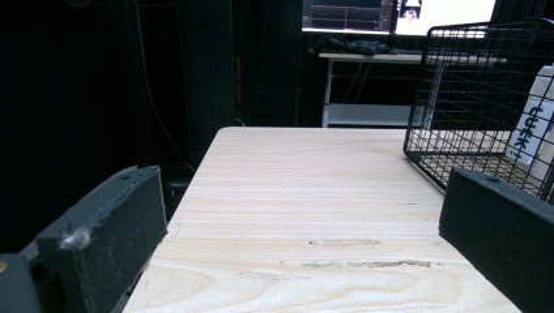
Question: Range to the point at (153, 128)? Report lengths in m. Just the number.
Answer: 1.416

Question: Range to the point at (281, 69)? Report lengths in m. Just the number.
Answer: 1.624

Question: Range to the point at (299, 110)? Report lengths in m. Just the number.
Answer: 2.009

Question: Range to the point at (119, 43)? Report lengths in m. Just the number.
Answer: 1.197

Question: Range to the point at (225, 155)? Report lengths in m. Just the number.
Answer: 0.387

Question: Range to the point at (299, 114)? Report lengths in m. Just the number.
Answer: 2.022

